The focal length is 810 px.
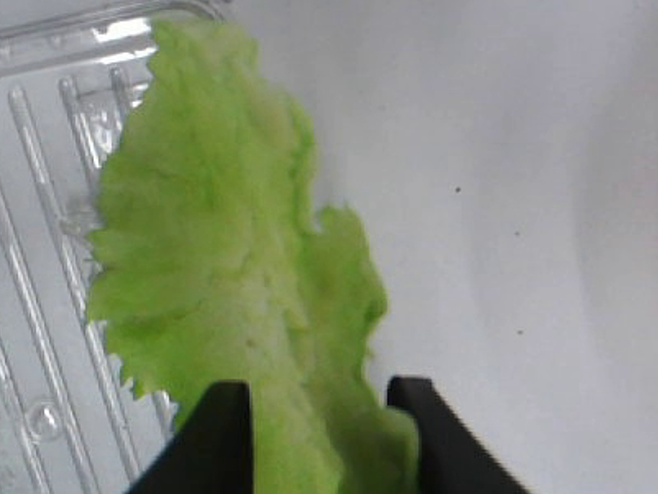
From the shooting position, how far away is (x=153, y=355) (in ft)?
0.595

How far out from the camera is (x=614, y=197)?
0.196 m

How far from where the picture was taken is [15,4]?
172mm

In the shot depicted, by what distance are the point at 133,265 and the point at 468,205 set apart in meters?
0.079

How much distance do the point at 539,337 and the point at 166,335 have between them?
92 mm

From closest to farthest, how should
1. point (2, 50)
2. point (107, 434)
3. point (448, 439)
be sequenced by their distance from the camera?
point (448, 439) → point (2, 50) → point (107, 434)

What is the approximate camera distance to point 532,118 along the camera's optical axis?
0.189m

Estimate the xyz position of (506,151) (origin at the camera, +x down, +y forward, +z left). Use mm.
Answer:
(-22, 191, -42)

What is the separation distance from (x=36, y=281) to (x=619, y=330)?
0.142 meters

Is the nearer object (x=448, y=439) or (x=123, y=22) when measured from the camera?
(x=448, y=439)

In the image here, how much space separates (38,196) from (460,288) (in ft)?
0.332

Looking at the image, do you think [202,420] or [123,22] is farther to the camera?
[123,22]

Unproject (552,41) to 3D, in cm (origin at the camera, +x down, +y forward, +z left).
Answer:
(-4.7, 18.5, -5.1)

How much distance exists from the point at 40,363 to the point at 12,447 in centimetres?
2.3

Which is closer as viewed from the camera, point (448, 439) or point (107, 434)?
point (448, 439)

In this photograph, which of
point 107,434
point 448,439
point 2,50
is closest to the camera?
point 448,439

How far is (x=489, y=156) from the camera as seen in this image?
0.191m

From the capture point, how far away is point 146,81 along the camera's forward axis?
17.8 centimetres

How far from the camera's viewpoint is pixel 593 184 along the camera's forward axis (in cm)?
19.5

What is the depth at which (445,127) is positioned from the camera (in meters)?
0.188

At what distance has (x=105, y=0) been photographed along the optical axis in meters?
0.173

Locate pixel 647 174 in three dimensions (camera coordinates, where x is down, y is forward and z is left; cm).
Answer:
(-1.7, 19.5, -7.6)
